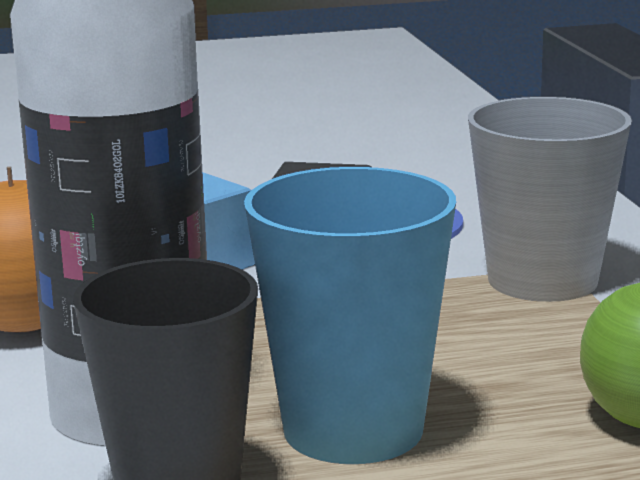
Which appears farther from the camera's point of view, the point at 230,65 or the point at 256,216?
the point at 230,65

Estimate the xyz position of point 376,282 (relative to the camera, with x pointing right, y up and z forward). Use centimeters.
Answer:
(2.2, -1.7, 56.3)

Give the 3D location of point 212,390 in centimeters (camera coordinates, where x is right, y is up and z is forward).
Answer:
(-4.1, -5.7, 53.9)

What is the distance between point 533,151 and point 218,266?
21.5 cm

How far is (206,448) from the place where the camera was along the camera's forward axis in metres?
0.55

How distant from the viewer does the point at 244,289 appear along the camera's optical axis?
1.860 ft

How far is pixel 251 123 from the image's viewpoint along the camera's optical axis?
110.4 centimetres

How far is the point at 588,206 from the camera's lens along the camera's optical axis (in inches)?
29.10

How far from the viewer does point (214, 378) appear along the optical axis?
0.54 metres

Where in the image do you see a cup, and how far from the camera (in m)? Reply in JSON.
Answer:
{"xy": [546, 192], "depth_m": 0.731}

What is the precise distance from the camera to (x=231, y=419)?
1.816ft

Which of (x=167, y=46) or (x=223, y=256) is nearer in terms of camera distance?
(x=167, y=46)

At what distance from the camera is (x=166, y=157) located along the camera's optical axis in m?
0.59

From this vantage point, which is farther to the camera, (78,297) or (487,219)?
(487,219)

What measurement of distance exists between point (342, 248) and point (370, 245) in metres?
0.01

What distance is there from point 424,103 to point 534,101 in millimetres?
358

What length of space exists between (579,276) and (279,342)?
229 millimetres

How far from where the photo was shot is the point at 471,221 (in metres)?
0.89
